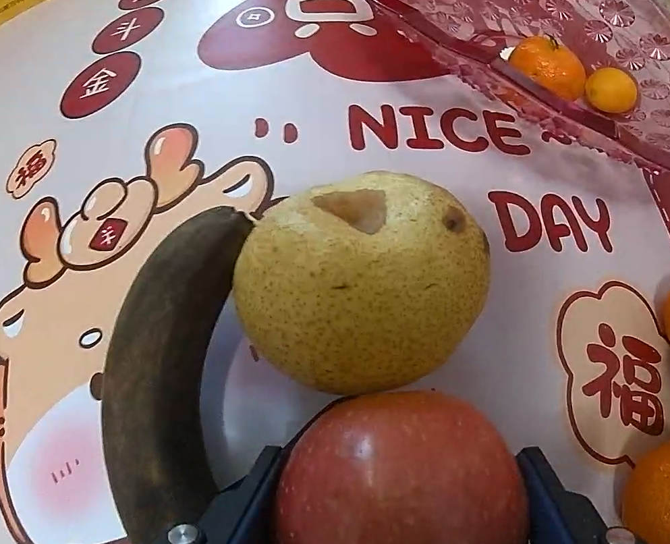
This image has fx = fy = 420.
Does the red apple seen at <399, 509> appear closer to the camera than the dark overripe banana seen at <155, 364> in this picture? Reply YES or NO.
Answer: YES.
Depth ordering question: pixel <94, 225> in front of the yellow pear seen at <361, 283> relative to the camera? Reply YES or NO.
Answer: NO.
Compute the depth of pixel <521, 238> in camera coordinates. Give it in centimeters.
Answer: Looks like 16.9 centimeters.
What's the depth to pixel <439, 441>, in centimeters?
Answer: About 7.7 centimeters.
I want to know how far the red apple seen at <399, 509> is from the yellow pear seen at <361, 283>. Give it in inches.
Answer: ~1.9 inches
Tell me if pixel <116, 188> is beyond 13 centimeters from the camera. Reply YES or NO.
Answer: YES.
